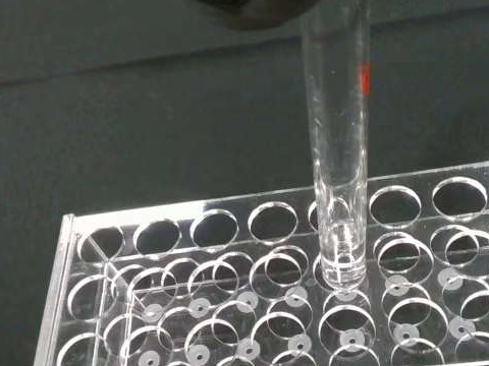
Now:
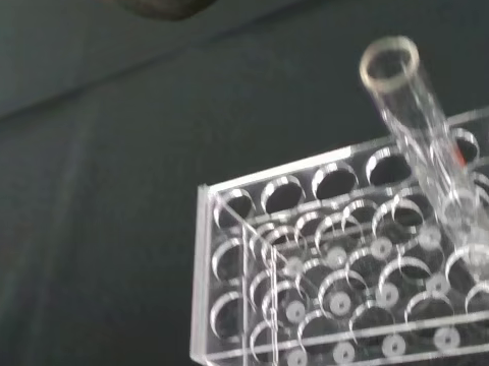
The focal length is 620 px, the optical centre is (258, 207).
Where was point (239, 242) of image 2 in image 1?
[100, 280]
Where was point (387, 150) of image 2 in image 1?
[271, 205]
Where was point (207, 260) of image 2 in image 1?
[62, 295]
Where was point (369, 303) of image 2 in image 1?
[231, 356]
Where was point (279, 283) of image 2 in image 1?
[139, 327]
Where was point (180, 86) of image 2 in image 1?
[52, 111]
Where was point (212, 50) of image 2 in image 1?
[92, 79]
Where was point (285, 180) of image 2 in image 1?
[163, 220]
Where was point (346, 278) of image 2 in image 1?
[212, 327]
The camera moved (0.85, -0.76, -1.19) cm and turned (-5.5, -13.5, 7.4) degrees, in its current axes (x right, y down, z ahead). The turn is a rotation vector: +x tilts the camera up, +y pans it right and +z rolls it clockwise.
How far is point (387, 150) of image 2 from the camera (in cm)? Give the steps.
In image 1: (271, 205)
Lens distortion: small
With the camera's turn undone = (271, 205) rotated by (5.5, 13.5, -7.4) degrees = (416, 133)
Disparity in x = 416 - 387 = 29 px
Pixels from centre = 416 - 258 = 158 px
Depth = (focal length * move right - pixels from centre * move ahead) / disparity = (620 * 0.85 - 158 * (-1.19)) / 29 = (527 - (-188.02)) / 29 = 715.02 / 29 = 24.7 cm
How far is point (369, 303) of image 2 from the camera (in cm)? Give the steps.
In image 1: (231, 356)
Lens distortion: small
With the camera's turn undone = (231, 356) rotated by (5.5, 13.5, -7.4) degrees = (393, 289)
Disparity in x = 393 - 369 = 24 px
Pixels from centre = 393 - 258 = 135 px
Depth = (focal length * move right - pixels from centre * move ahead) / disparity = (620 * 0.85 - 135 * (-1.19)) / 24 = (527 - (-160.65)) / 24 = 687.65 / 24 = 28.7 cm
